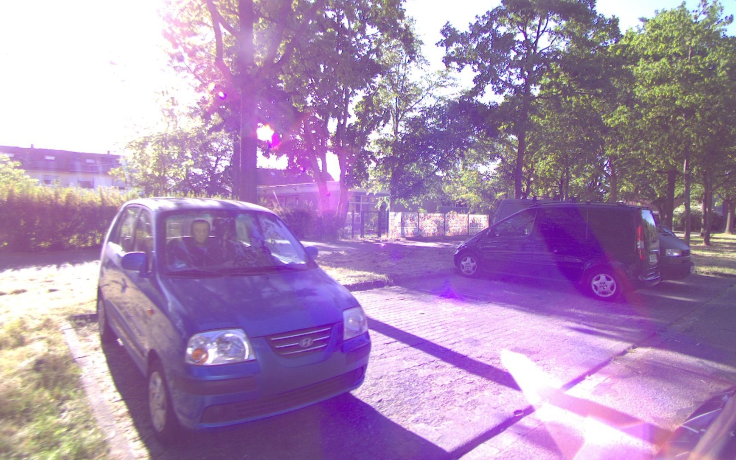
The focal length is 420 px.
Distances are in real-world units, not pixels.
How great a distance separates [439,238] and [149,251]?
802 inches

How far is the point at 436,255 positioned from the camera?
13.6 meters

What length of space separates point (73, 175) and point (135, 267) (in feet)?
218

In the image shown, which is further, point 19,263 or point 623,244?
point 19,263

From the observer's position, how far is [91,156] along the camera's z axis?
197ft

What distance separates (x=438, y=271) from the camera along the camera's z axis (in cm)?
992

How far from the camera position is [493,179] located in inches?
1187

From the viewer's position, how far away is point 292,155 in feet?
76.7

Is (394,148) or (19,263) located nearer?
(19,263)

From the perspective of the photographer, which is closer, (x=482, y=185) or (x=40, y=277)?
(x=40, y=277)

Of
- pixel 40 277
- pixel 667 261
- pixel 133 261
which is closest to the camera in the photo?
pixel 133 261

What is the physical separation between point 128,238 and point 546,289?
24.7 ft

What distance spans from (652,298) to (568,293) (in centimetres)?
156

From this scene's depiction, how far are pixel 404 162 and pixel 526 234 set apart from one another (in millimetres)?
15953

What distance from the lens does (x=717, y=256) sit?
1596 centimetres

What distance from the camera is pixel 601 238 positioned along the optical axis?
26.7 ft

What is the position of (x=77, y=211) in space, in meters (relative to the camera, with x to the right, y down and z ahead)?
(-9.19, -0.58, 13.06)

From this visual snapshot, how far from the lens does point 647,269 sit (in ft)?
25.4

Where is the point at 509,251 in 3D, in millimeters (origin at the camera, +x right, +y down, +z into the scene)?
(3097, 448, 9365)

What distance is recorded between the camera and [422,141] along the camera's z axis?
24.0 m

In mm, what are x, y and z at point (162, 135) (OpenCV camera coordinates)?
(-6628, -2931, 13302)

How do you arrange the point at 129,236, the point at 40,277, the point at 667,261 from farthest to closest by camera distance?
the point at 667,261, the point at 40,277, the point at 129,236

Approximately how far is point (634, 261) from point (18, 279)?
11.3 meters
